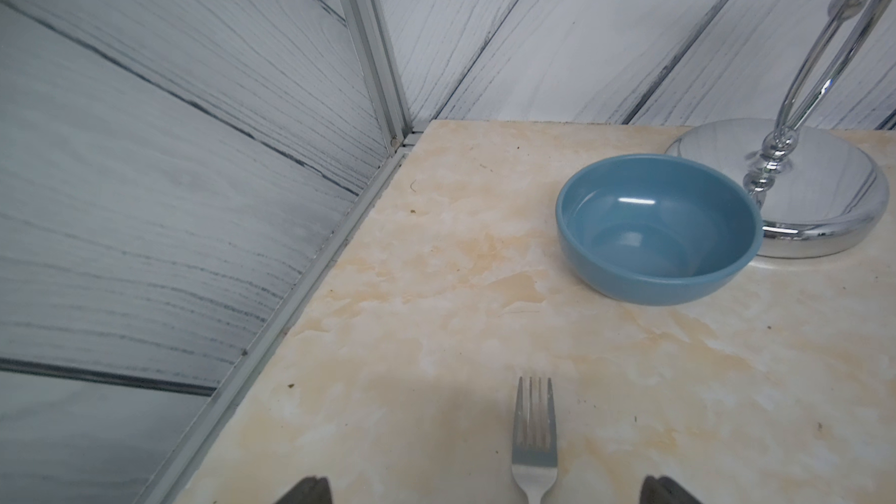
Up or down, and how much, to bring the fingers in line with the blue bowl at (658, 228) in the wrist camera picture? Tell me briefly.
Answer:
Jog 14 millimeters up.
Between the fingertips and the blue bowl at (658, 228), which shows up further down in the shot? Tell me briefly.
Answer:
In the shot, the fingertips appear further down.
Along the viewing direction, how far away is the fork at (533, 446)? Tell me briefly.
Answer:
About 173 millimeters.
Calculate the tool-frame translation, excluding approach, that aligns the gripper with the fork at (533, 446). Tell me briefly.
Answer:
It's 33 millimeters right and 60 millimeters down.
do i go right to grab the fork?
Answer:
Yes.
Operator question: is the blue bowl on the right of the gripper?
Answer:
Yes.
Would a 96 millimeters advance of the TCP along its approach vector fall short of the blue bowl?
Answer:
Yes.
